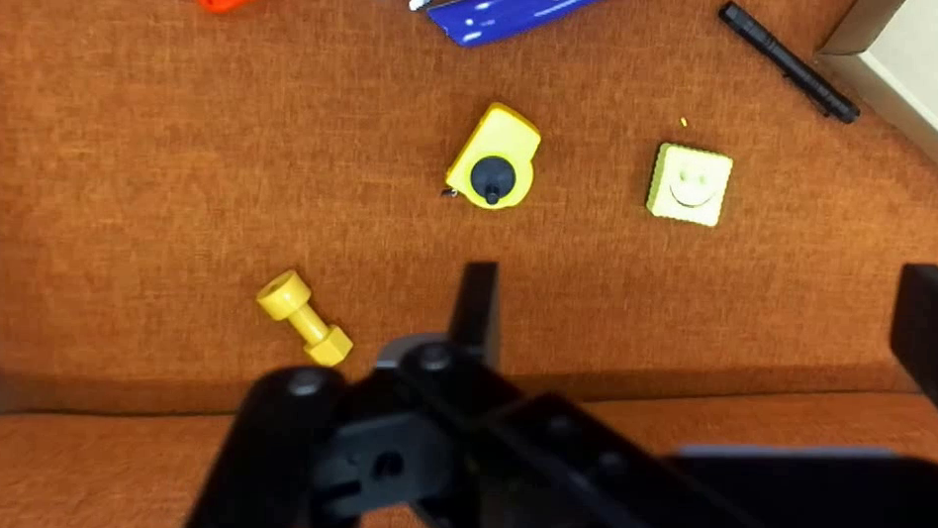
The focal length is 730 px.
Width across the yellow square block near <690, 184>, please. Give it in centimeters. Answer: about 5.4 centimeters
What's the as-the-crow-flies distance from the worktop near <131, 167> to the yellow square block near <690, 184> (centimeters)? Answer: about 36.7 centimeters
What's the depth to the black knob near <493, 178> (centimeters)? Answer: about 47.2 centimeters
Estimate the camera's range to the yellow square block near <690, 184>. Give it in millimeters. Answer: about 512 millimeters
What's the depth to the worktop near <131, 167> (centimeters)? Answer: about 46.0 centimeters
